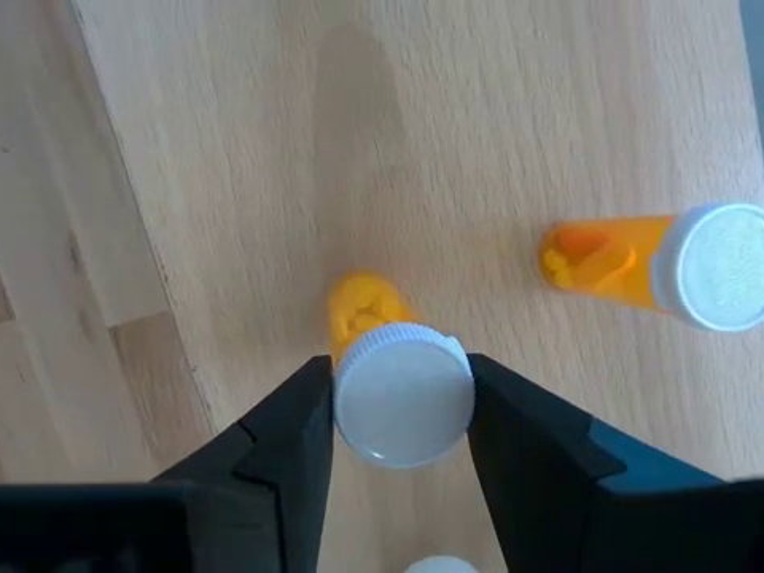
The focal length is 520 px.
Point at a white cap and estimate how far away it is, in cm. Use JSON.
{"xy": [401, 376], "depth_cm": 9.3}
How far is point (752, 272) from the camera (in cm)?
10.3
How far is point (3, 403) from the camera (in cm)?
28.4
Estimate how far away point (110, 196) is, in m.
0.28
